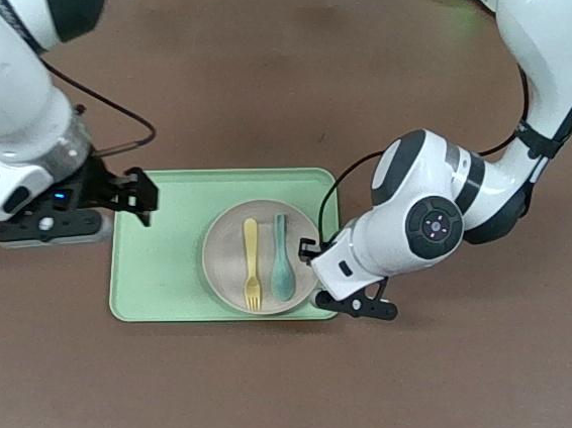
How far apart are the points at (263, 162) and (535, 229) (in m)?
0.480
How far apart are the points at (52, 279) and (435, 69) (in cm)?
79.5
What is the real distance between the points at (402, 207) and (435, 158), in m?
0.079
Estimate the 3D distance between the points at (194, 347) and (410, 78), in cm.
63.6
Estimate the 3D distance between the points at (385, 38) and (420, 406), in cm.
68.3
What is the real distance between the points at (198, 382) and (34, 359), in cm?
26.8
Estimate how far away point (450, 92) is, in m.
1.230
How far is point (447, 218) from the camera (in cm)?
73.3
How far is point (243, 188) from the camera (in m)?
1.167
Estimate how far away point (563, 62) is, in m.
0.699
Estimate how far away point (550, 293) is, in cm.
109.5
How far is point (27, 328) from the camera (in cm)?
109.2
